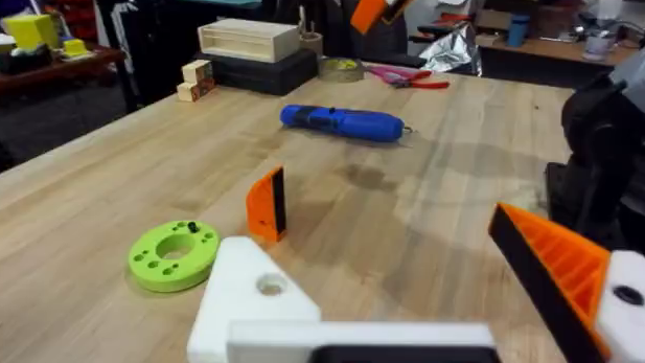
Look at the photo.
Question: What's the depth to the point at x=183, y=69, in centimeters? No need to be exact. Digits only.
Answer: 76

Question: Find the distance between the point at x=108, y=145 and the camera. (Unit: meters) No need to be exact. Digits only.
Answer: 0.60

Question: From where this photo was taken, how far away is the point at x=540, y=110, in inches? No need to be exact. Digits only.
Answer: 29

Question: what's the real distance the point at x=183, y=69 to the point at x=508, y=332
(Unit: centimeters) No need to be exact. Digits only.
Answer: 71

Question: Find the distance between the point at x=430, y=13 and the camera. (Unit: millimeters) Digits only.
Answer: 2145

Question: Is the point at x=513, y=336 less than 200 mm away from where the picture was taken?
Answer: no

